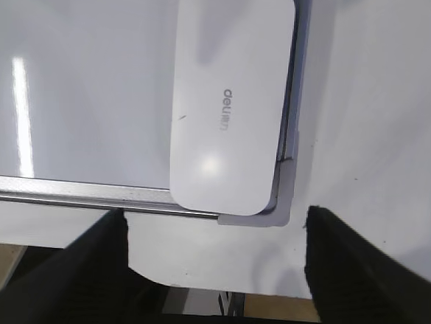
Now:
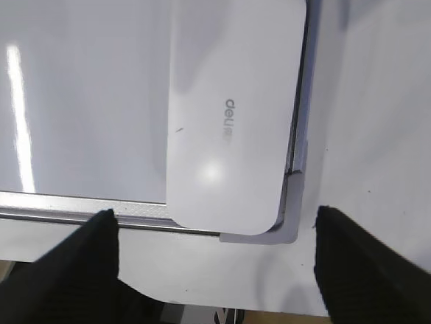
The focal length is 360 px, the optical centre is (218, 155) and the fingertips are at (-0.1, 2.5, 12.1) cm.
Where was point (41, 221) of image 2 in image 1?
[53, 205]
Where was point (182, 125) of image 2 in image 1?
[185, 112]
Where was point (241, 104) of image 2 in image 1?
[237, 93]
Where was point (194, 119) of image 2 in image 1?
[196, 107]
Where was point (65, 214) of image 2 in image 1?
[76, 198]
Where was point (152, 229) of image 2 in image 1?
[156, 212]
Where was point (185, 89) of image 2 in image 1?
[187, 80]
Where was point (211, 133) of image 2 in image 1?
[210, 120]
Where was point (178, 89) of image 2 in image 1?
[182, 80]
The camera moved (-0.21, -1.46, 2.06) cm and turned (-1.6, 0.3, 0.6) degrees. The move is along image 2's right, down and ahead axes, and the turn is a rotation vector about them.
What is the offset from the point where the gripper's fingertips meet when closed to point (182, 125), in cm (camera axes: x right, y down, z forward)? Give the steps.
Same point in image 1: (185, 112)
Lens distortion: small
Without the rotation = (185, 112) rotated by (1.6, -0.3, -0.6) degrees = (182, 102)
Shift in y = 102 − 125 = -23 px
Pixels from centre = 102 − 155 = -53 px
Depth = (focal length × move down − pixels from centre × move ahead) ÷ shift = (360 × (-1.46) − (-53) × 2.06) ÷ (-23) = (-525.6 − (-109.18)) ÷ (-23) = -416.42 ÷ (-23) = 18.1 cm
Right of the camera = (x − centre x) × depth ÷ focal length = (182 − 218) × 18.1 ÷ 360 = -1.8 cm
Down from the camera = (y − centre y) × depth ÷ focal length = (125 − 155) × 18.1 ÷ 360 = -1.5 cm
From the fingertips = (right, down, depth) − fingertips = (-1.8, -1.5, 18.1) − (-0.1, 2.5, 12.1) = (-1.7, -4.0, 6.0) cm
Between the fingers? no
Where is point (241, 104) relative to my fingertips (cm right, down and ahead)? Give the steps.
Same point in image 1: (237, 93)
Lens distortion: small
Without the rotation = (237, 93) rotated by (1.6, -0.3, -0.6) degrees = (234, 82)
Shift in y = 82 − 104 = -22 px
Pixels from centre = 82 − 155 = -73 px
Depth = (focal length × move down − pixels from centre × move ahead) ÷ shift = (360 × (-1.46) − (-73) × 2.06) ÷ (-22) = (-525.6 − (-150.38)) ÷ (-22) = -375.22 ÷ (-22) = 17.1 cm
Right of the camera = (x − centre x) × depth ÷ focal length = (241 − 218) × 17.1 ÷ 360 = 1.1 cm
Down from the camera = (y − centre y) × depth ÷ focal length = (104 − 155) × 17.1 ÷ 360 = -2.4 cm
From the fingertips = (right, down, depth) − fingertips = (1.1, -2.4, 17.1) − (-0.1, 2.5, 12.1) = (1.2, -4.9, 5.0) cm
Between the fingers? no
